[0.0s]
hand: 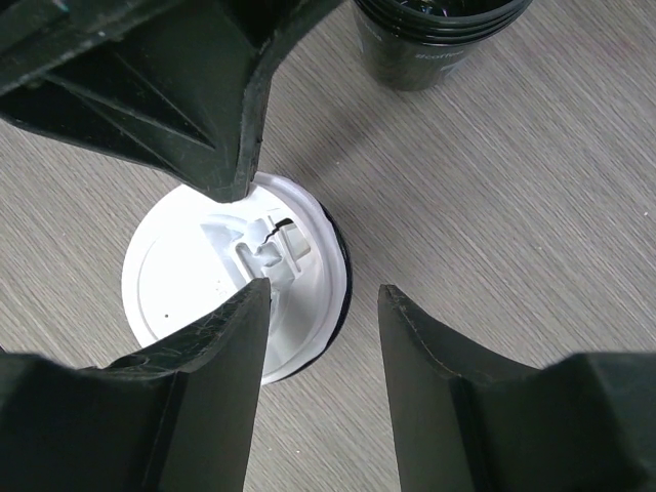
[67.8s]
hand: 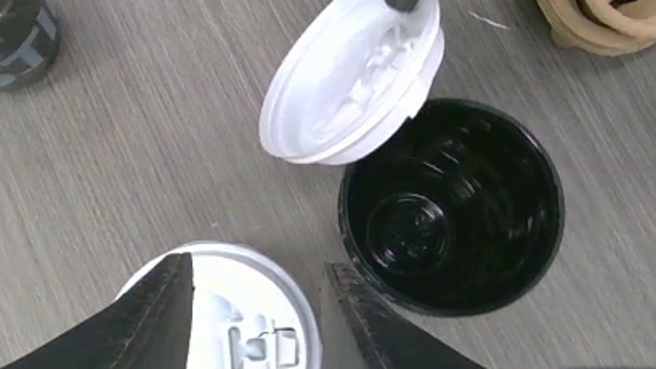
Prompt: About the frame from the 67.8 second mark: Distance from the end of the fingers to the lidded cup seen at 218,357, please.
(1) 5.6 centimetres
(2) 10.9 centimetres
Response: 2

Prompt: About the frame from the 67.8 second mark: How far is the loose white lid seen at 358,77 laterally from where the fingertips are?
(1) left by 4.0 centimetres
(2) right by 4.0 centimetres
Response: 2

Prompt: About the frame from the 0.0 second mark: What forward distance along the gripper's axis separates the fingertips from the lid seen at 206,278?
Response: 0.8 centimetres.

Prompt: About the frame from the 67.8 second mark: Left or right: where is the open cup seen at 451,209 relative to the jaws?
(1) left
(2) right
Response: 2

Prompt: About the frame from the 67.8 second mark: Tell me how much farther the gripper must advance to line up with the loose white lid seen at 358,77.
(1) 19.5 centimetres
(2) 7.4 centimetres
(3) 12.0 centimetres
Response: 3

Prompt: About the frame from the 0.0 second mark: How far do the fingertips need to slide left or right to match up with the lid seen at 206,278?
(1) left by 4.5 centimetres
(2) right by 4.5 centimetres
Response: 1

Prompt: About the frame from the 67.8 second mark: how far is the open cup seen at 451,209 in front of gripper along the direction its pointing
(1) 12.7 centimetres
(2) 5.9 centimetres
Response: 1

